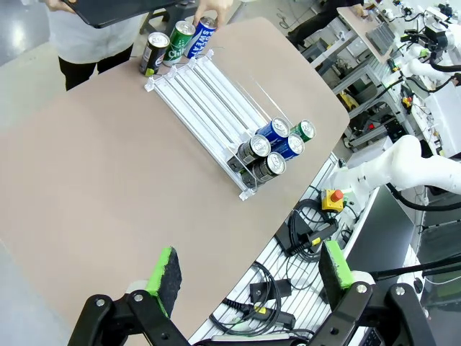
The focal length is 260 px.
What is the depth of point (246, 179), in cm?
63.7
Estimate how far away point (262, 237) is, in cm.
63.8
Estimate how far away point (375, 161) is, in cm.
88.2
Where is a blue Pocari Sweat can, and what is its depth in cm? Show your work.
Pixel: (276, 130)
Endpoints: (268, 123), (280, 141)
Apparent size = √((280 − 268)² + (141 − 123)²) = 22 px
Physical size ≈ 5.0 cm
Depth = focal length × physical size ÷ apparent size = 260 × 5.0 ÷ 22 = 59.1 cm
